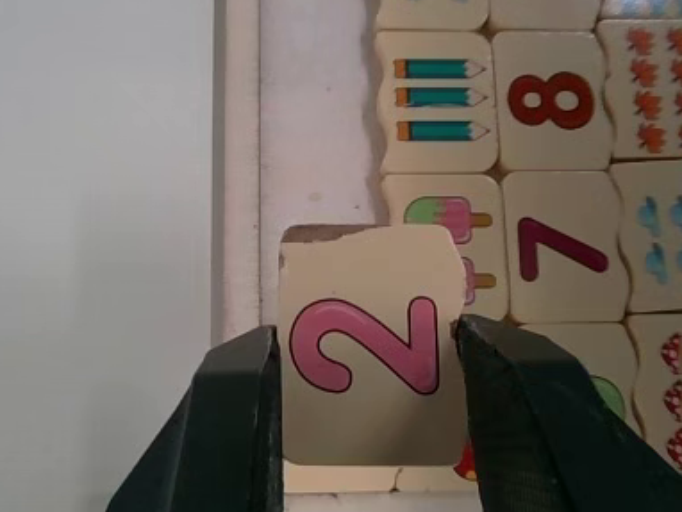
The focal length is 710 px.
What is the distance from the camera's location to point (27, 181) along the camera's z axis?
163mm

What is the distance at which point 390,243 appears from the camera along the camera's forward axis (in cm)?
10.1

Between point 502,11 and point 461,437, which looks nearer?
point 461,437

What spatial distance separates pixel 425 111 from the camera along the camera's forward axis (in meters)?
0.170

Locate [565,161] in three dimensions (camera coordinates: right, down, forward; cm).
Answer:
(5.3, -2.3, 17.1)

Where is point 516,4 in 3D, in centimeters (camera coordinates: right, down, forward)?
(4.3, -6.2, 17.7)

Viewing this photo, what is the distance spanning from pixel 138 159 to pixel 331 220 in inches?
1.91

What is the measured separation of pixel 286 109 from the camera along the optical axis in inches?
6.74

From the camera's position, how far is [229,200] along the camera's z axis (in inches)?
6.51

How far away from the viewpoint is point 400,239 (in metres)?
0.102

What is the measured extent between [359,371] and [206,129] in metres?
0.094

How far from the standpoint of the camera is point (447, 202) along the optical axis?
16.6 cm

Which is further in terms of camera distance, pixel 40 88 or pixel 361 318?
pixel 40 88

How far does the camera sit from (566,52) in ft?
0.578

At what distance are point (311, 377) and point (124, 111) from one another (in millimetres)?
102

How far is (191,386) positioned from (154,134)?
102 mm

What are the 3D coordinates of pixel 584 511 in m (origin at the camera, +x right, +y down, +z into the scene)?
(0.022, 0.023, 0.063)

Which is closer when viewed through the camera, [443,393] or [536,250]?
[443,393]

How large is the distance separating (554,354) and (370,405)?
0.083 ft

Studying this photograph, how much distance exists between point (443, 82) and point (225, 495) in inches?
5.09

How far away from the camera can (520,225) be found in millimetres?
167
